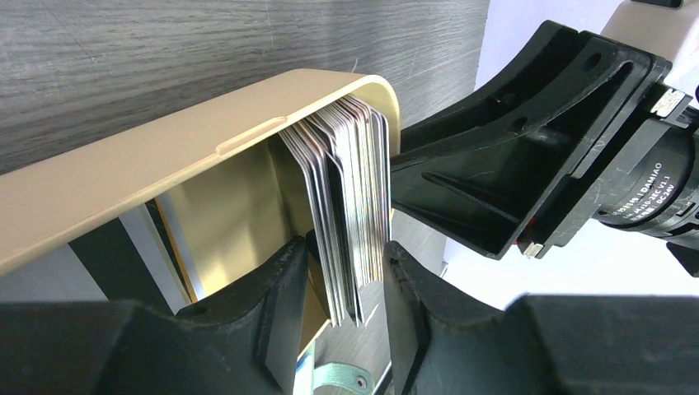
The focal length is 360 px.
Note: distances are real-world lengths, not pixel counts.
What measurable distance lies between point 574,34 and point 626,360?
0.182 meters

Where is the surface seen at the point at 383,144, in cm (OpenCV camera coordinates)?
(1.3, -2.1, 13.4)

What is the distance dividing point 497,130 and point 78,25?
0.145 m

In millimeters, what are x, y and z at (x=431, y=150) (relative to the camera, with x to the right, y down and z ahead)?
(38, -23, 165)

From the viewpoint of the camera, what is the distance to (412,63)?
27.7 centimetres

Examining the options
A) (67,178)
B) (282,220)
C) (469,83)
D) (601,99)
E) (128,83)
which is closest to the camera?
(67,178)

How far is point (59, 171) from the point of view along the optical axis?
0.078 m

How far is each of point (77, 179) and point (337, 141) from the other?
0.070 m

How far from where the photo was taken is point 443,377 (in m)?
0.058

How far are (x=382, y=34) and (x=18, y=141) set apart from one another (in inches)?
7.62

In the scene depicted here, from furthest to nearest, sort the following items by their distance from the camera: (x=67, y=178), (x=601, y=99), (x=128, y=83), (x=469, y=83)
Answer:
(x=469, y=83)
(x=601, y=99)
(x=128, y=83)
(x=67, y=178)

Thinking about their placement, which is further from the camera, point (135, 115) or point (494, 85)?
point (494, 85)

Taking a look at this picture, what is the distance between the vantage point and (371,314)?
0.360 meters

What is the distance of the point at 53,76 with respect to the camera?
0.087m

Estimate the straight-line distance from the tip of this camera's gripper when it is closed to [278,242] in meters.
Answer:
0.034

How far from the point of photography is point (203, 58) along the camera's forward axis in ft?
0.395

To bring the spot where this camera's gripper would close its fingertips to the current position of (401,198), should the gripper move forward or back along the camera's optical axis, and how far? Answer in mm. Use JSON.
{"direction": "forward", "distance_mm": 31}

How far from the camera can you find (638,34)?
0.152 m

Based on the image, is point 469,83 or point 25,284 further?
point 469,83

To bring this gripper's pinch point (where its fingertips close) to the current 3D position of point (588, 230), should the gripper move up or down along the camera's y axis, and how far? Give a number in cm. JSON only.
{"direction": "down", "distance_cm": 2.7}

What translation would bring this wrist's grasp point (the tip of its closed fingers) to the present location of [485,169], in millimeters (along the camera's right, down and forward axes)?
(65, -32, 14)

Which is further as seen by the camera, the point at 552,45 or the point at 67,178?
the point at 552,45

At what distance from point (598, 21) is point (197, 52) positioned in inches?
18.55

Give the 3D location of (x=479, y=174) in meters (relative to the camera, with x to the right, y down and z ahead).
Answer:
(0.061, -0.012, 0.166)

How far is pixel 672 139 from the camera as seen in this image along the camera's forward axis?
0.153 metres

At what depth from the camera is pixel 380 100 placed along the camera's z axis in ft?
0.518

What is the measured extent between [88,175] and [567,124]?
0.161 metres
